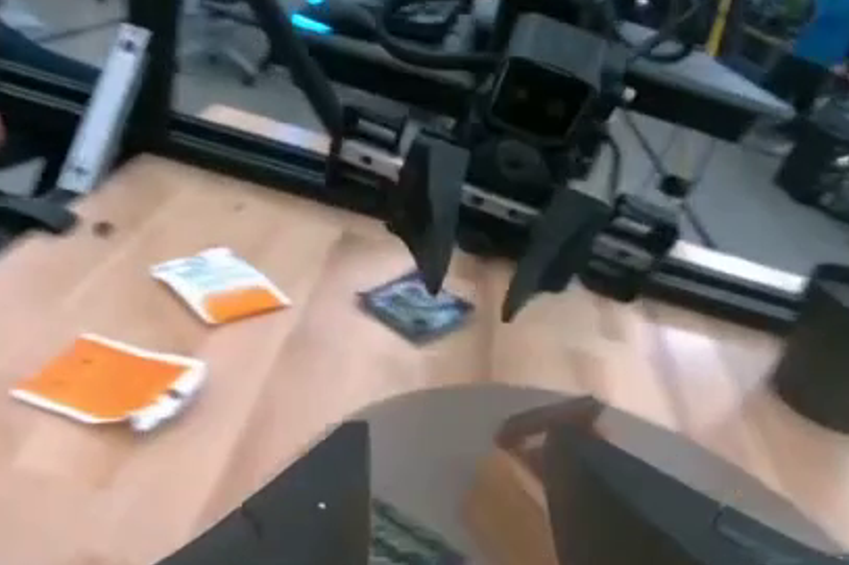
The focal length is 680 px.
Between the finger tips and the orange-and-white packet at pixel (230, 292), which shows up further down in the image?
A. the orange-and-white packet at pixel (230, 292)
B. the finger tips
B
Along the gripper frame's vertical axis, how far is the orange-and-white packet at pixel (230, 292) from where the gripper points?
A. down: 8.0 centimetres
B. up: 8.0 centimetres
A
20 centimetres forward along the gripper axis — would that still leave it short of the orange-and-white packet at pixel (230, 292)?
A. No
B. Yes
B
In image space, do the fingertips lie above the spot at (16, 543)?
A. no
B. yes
B
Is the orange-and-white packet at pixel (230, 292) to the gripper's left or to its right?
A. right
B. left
B
